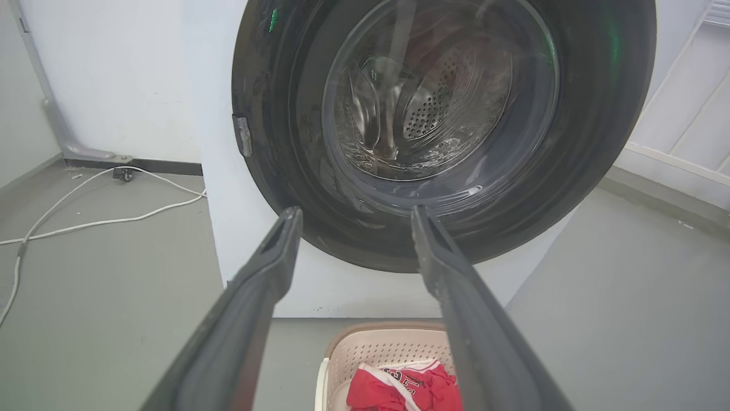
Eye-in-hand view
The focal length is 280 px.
- Guess how far pixel (302, 323) is from the lens. (in mm)
= 628
- Depth check: which is nearer the camera, the basket at pixel (376, 347) or pixel (398, 84)?
= pixel (398, 84)
- For this photo, is pixel (376, 128) or pixel (316, 143) closer to the camera?
= pixel (316, 143)
- Camera-to-pixel (301, 181) range, in mm?
= 378
- How far is pixel (217, 135) located from the basket at pixel (376, 347), in mm?
= 438
- Can you estimate how far pixel (376, 128) is from pixel (398, 84), in mm?
= 70
- Pixel (302, 323) is how far from pixel (316, 143), in mm?
= 448
- So how far is pixel (301, 181) from pixel (235, 149), in mm?
= 95
